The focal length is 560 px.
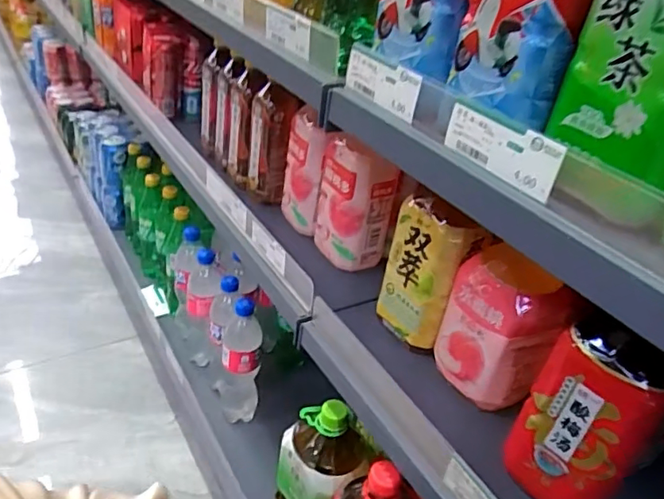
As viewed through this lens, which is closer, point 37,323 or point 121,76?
point 121,76

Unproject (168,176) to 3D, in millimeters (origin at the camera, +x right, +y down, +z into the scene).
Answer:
(-348, -155, 1194)

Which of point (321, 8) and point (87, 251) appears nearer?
point (321, 8)

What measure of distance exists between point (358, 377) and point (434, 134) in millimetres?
280

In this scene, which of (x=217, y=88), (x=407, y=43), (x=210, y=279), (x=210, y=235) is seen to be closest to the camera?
(x=407, y=43)

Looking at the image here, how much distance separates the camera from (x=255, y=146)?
32.83 inches

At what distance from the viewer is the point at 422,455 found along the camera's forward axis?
0.515 meters

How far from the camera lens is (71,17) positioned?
153.3 cm

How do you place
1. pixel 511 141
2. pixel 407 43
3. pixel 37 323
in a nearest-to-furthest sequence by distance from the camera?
pixel 511 141
pixel 407 43
pixel 37 323

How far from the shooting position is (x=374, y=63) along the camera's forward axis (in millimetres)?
464

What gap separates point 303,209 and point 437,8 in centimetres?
40.6

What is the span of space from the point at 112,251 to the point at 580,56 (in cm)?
126.1

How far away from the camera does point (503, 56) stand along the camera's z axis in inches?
14.22

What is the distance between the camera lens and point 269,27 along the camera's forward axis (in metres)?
0.604

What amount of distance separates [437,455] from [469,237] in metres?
0.206

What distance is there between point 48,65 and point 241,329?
1.541 m

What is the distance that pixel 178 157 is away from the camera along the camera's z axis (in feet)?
3.138

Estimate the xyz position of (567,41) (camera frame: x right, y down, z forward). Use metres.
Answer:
(0.144, -0.127, 0.342)

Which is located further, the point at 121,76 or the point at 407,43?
the point at 121,76

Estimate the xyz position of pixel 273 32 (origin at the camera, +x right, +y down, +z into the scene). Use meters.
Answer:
(-0.062, -0.231, 0.596)

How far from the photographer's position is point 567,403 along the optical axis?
433 mm

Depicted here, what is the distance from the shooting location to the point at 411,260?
1.923 feet

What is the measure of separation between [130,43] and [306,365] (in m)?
0.797
